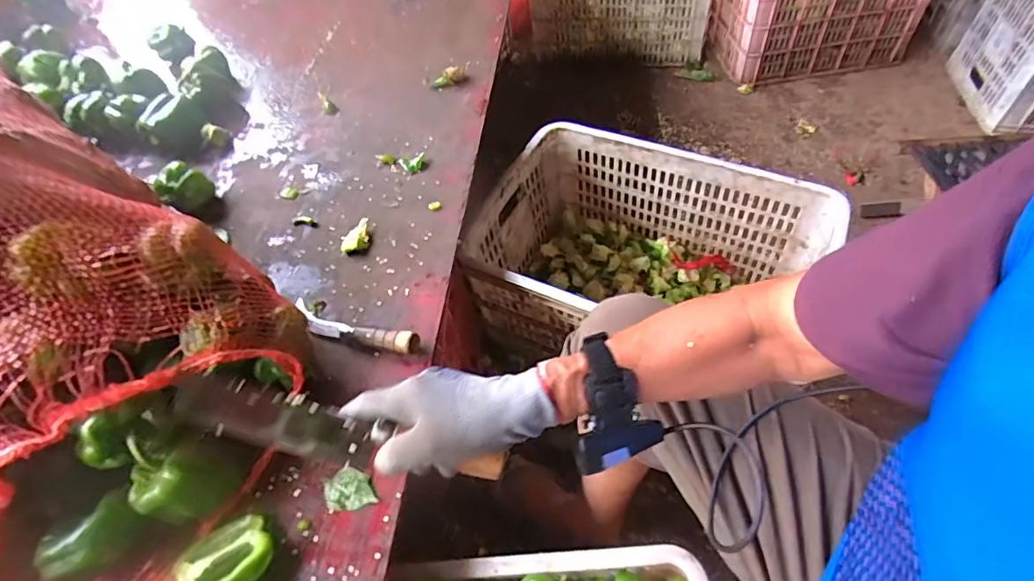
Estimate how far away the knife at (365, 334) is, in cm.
60.7
